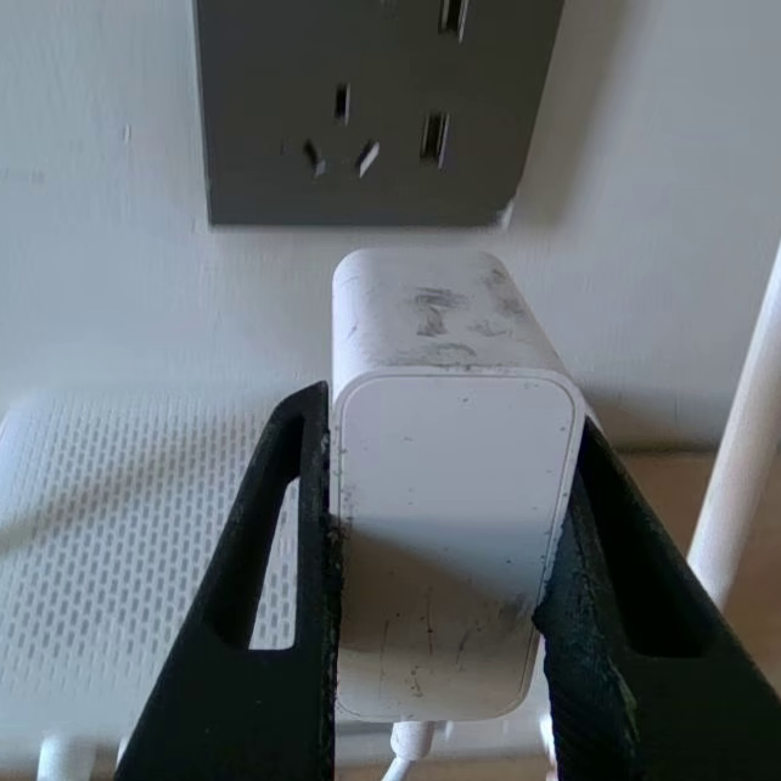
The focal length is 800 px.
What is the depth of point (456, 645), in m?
0.11
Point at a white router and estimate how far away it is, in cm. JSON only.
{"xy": [105, 573], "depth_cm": 22.4}
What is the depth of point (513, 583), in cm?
10.2
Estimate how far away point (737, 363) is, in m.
0.30
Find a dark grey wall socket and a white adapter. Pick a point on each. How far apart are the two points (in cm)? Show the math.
Dark grey wall socket: at (374, 114), depth ≈ 20.8 cm
White adapter: at (451, 511), depth ≈ 9.5 cm
Offset across the image ≈ 9.5 cm
Depth offset = 20.8 − 9.5 = 11.3 cm
Total distance = √(offset across the image² + depth offset²) = √(9.5² + 11.3²) = 14.8 cm
